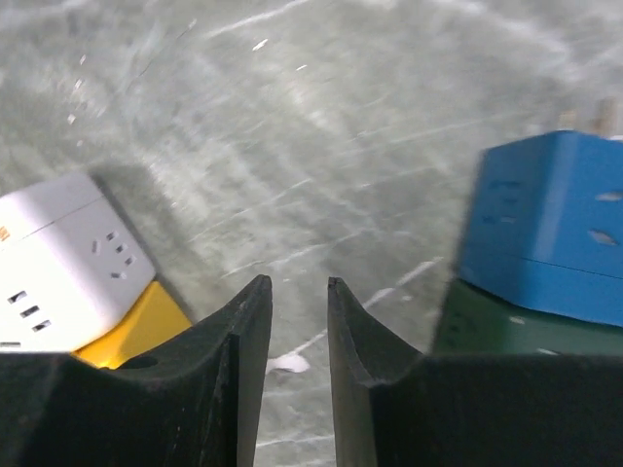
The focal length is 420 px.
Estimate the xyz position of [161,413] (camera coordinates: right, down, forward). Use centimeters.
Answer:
(-1.8, 2.1, 5.0)

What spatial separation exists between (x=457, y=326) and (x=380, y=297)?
0.039m

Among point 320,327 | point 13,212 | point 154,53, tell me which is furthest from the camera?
point 320,327

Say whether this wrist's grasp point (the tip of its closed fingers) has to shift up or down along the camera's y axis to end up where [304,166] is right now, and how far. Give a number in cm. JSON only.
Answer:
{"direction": "up", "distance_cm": 4.8}

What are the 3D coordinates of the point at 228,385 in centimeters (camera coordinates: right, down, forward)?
(-1.6, 2.9, 8.0)

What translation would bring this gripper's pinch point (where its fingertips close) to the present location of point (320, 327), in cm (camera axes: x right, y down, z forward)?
(0.9, 2.8, 6.0)

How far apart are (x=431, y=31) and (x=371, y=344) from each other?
149 mm

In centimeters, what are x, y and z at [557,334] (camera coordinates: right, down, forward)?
(8.6, 3.5, 14.6)

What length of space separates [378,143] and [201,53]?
3.38 inches

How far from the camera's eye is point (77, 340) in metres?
0.150

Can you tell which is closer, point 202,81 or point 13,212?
point 13,212

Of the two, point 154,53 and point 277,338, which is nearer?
point 154,53

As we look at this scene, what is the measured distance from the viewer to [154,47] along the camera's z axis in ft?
0.593

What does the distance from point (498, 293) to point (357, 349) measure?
0.296 feet

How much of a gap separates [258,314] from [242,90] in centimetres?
11.0

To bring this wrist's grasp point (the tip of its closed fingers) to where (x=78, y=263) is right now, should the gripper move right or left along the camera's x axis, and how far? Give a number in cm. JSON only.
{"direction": "left", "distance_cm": 7.8}

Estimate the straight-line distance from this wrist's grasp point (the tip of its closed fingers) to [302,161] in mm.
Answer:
66

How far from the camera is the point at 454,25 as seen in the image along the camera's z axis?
7.02 inches

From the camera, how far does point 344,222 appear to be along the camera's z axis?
0.197 m

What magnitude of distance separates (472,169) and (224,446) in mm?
161

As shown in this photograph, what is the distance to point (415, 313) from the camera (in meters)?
0.207

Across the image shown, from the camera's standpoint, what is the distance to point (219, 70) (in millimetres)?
183

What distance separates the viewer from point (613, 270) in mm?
135

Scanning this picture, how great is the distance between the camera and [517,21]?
0.584ft

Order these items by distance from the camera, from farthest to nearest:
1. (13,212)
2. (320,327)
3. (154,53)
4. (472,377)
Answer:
(320,327)
(154,53)
(13,212)
(472,377)

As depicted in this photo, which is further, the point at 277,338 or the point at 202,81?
the point at 277,338

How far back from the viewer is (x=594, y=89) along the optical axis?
7.24 inches
